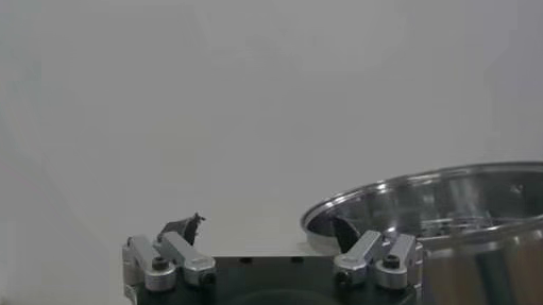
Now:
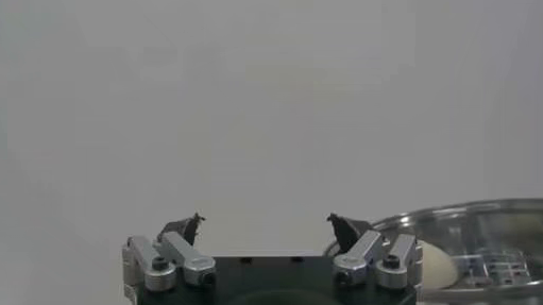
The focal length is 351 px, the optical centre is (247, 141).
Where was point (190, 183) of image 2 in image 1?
[173, 155]
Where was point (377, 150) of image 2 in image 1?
[357, 122]
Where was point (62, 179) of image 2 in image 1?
[42, 152]
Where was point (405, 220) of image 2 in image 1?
[382, 187]
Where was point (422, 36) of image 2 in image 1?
[402, 9]
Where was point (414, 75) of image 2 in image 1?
[394, 48]
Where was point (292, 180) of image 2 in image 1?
[274, 152]
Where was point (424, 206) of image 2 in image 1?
[402, 177]
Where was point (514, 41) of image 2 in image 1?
[491, 16]
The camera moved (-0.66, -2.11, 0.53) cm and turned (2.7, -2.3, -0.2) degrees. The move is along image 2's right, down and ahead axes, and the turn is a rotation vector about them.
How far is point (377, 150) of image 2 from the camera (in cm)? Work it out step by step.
In image 1: (357, 122)
Lens distortion: small
With the camera's turn undone = (357, 122) rotated by (-2.7, 2.3, 0.2) degrees = (373, 139)
Disparity in y = 139 − 150 = -11 px
Pixels from centre = 139 − 141 = -2 px
Depth = (focal length × move down − pixels from centre × move ahead) ÷ disparity = (351 × (-2.11) − (-2) × 0.53) ÷ (-11) = (-740.61 − (-1.06)) ÷ (-11) = -739.55 ÷ (-11) = 67.2 cm
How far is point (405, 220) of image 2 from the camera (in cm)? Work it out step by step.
In image 1: (382, 187)
Lens distortion: small
With the camera's turn undone = (382, 187) rotated by (-2.7, 2.3, 0.2) degrees = (399, 205)
Disparity in y = 205 − 220 = -15 px
Pixels from centre = 205 − 141 = 64 px
Depth = (focal length × move down − pixels from centre × move ahead) ÷ disparity = (351 × (-2.11) − 64 × 0.53) ÷ (-15) = (-740.61 − 33.92) ÷ (-15) = -774.53 ÷ (-15) = 51.6 cm
